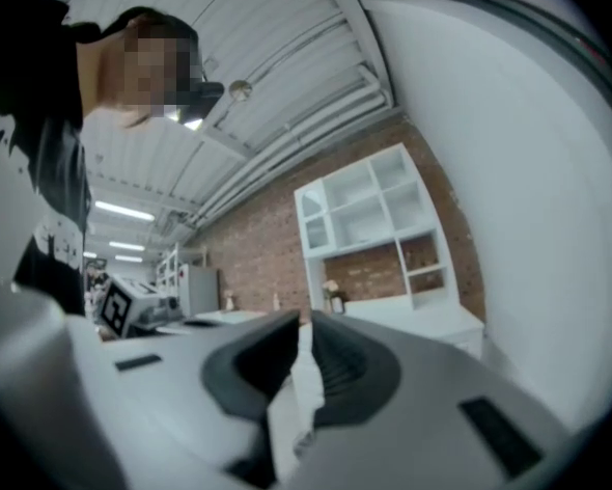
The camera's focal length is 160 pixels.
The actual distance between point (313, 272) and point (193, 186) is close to 2.6 m.
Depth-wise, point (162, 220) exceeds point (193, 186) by 0.8 m.
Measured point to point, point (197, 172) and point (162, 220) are 2.3 m apart.
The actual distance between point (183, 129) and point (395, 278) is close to 2.7 m.
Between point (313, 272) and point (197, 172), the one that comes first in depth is point (313, 272).
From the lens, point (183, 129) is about 1.2 m away.
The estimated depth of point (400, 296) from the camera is 1.0 m.
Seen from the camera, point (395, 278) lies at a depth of 1.2 m.
